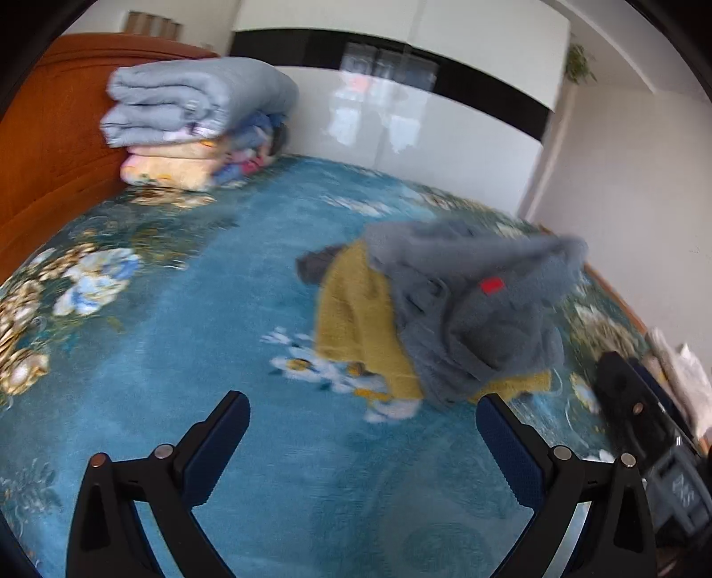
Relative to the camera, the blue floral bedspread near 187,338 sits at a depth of 27.1 centimetres.
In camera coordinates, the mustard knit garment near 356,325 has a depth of 28.4 centimetres.
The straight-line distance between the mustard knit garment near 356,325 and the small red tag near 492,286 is 14.1 centimetres.
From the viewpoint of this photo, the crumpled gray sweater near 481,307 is 21.3 centimetres away.
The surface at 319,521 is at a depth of 16.5 centimetres.
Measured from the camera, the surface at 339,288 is 33.1 centimetres away.
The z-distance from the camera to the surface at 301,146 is 134.1 centimetres.
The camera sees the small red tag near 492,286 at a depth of 20.6 centimetres.
